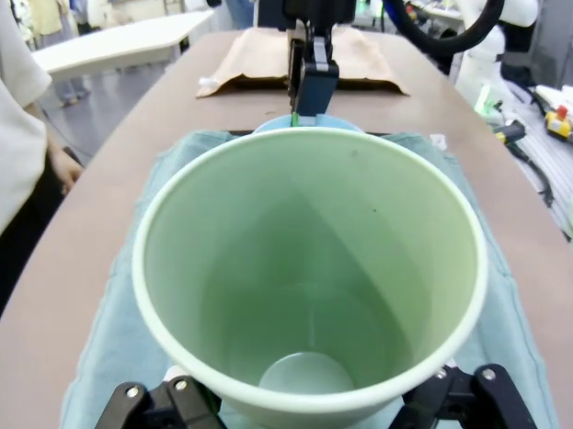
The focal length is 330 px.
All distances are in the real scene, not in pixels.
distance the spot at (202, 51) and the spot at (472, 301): Roughly 0.821 meters.
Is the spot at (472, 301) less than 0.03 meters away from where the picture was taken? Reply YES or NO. NO.
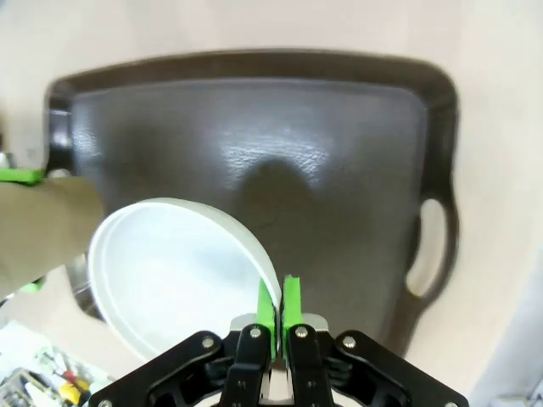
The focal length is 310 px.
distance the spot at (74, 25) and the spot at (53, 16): Roughly 0.051 meters.
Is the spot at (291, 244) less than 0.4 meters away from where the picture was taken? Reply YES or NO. YES.
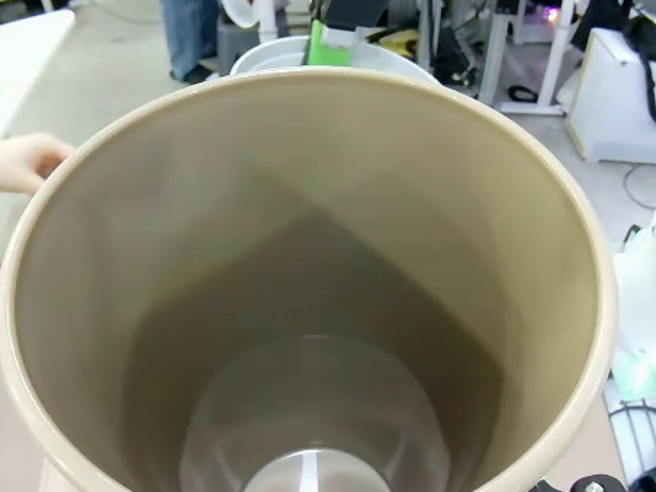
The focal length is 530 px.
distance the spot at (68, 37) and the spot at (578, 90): Roughly 2.751 meters.
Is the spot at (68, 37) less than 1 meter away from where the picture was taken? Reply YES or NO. NO.
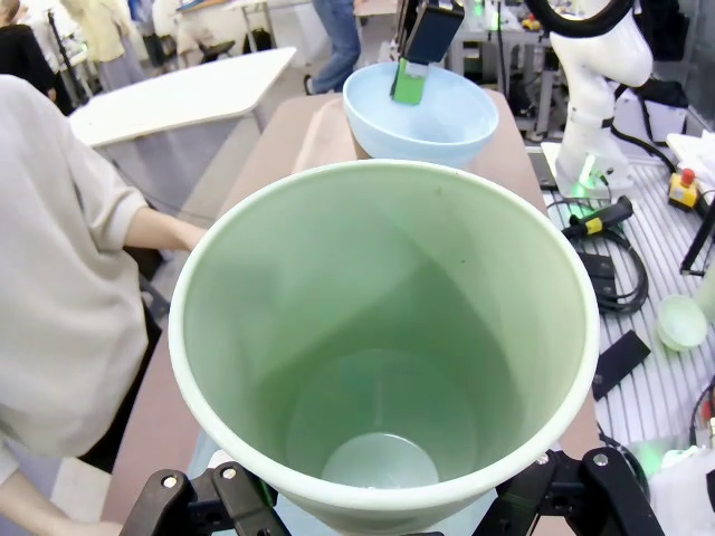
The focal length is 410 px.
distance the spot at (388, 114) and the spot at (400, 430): Roughly 0.242 meters.
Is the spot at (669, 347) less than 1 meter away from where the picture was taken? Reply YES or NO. YES.
